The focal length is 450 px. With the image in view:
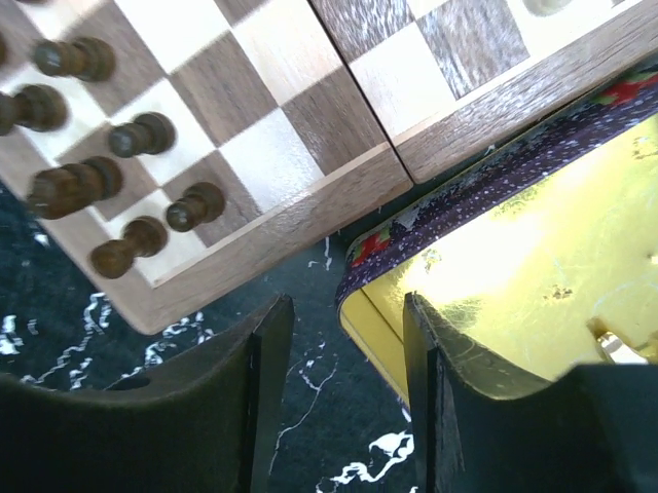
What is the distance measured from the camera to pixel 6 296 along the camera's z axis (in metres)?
0.245

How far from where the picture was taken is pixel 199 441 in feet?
0.225

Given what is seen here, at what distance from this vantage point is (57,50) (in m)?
0.147

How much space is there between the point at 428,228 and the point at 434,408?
8.5cm

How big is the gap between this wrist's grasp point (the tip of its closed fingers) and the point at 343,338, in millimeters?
88

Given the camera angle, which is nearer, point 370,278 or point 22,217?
point 370,278

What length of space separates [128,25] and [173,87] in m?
0.025

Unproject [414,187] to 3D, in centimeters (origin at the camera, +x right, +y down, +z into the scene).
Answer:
(3.9, -2.6, 19.8)

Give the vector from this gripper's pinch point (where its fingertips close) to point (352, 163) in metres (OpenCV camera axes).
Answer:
(0.004, -0.051, 0.023)

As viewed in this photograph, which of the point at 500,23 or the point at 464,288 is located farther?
the point at 464,288

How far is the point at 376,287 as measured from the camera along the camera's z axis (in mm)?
210

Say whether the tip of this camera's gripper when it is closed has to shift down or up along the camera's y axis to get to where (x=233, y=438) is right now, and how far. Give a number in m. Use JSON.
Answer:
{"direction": "down", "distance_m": 0.017}

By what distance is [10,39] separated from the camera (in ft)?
0.563

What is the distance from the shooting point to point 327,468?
0.266 metres

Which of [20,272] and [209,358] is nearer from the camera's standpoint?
[209,358]

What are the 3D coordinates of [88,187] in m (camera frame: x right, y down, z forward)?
(-0.085, -0.021, 0.166)

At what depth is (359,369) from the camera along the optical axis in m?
0.238

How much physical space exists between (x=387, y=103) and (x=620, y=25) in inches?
3.30

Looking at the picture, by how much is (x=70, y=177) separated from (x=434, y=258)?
14.6 centimetres

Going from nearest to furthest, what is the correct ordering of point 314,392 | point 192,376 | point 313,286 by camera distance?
point 192,376
point 313,286
point 314,392

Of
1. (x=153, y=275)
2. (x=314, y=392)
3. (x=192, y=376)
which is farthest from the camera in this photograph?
(x=314, y=392)

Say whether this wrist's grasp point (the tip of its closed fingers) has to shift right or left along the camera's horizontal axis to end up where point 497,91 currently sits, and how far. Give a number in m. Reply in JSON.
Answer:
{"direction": "right", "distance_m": 0.055}

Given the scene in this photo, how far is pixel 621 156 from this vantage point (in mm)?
176

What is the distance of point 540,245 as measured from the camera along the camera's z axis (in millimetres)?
195

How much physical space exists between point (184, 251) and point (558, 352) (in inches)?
7.33

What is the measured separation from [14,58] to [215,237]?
0.096 m

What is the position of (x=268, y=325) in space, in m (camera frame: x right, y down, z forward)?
(-0.015, 0.020, 0.115)
